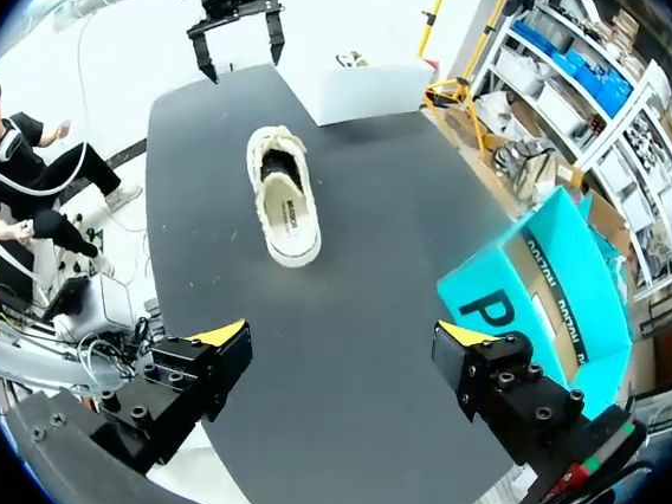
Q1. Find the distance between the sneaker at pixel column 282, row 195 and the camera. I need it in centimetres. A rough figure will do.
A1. approximately 37cm

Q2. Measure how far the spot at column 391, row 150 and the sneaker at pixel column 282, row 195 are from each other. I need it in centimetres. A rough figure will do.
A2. approximately 26cm

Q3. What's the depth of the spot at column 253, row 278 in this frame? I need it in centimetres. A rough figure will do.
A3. approximately 34cm

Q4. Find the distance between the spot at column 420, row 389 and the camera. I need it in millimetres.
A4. approximately 303mm

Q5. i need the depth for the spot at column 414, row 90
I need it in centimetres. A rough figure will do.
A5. approximately 49cm

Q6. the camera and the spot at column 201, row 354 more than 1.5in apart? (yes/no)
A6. yes

